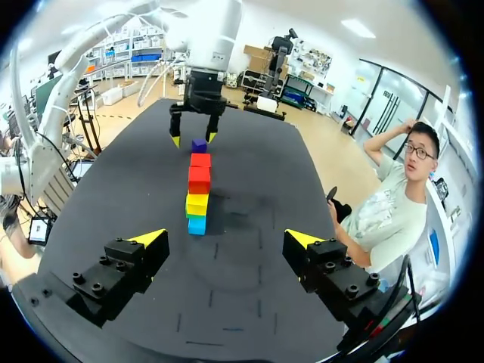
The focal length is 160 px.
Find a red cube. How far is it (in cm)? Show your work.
Position in the image: (199, 175)
Opposite edges: (199, 167), (199, 193)
Span in the image = 193 - 167 = 26 px
Real span: about 3.9 cm
Distance from the camera = focal length * real span / span in the image = 160 * 3.9 / 26 = 24.0 cm
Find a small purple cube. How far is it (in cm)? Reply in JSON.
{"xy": [199, 144], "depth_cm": 41.6}
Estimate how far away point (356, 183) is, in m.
1.771
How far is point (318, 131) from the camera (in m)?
2.549
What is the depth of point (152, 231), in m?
0.259
